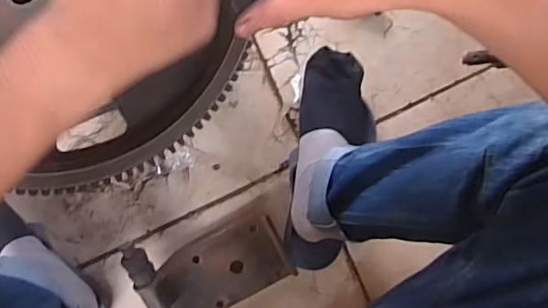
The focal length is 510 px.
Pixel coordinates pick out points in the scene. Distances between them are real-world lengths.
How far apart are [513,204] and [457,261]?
2.49 inches

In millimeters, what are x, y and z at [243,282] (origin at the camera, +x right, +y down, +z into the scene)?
(-45, 181, 719)

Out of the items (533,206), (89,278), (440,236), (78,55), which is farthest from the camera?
(89,278)

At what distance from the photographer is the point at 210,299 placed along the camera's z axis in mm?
703

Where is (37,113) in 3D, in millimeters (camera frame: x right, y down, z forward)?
(-107, -19, 220)

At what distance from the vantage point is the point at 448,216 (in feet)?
1.468

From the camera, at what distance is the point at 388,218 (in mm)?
525

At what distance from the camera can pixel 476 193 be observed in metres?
0.420

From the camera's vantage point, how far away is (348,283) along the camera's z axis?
77.3 centimetres

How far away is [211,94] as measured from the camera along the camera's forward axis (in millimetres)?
367

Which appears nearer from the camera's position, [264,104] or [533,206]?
[533,206]

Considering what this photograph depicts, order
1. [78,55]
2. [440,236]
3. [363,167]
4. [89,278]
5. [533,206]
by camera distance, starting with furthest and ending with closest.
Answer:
[89,278] → [363,167] → [440,236] → [533,206] → [78,55]

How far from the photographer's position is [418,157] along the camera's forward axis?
0.514m

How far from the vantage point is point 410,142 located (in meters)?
0.521

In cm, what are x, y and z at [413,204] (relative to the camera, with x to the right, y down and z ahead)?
(12.4, 4.7, 49.2)

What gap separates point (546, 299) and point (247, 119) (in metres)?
0.447

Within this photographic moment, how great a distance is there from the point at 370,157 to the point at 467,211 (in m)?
0.136

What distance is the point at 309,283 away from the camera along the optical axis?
756 millimetres

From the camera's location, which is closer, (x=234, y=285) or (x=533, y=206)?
(x=533, y=206)

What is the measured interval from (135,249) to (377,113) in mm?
398

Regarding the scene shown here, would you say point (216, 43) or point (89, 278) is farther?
point (89, 278)

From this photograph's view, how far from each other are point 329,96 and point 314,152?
81 millimetres

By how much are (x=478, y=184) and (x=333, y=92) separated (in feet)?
1.021
